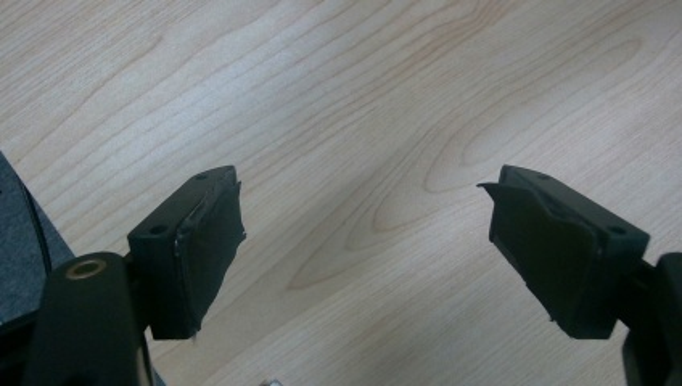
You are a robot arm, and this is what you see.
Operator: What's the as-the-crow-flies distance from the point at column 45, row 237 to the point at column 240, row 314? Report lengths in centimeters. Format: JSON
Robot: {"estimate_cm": 90}
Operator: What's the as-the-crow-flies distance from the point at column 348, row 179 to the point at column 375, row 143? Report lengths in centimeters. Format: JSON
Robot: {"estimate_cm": 2}
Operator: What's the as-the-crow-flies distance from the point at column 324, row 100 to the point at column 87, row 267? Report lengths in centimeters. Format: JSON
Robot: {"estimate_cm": 12}
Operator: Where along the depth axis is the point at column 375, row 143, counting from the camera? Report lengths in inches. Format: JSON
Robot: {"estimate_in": 6}
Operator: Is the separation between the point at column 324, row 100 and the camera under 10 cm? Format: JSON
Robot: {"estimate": false}
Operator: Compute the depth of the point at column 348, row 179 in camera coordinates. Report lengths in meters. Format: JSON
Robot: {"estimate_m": 0.16}
